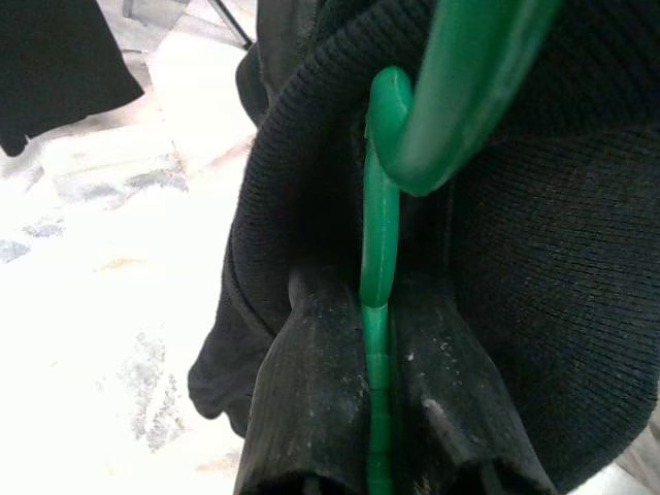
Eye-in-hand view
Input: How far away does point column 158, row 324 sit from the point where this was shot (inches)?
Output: approx. 31.9in
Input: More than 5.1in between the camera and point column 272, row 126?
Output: no
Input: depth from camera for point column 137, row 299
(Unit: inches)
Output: approx. 32.7in
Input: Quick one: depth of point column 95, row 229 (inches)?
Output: approx. 35.1in
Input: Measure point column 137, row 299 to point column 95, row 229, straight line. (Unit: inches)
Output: approx. 7.8in
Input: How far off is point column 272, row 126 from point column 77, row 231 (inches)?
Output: approx. 38.5in
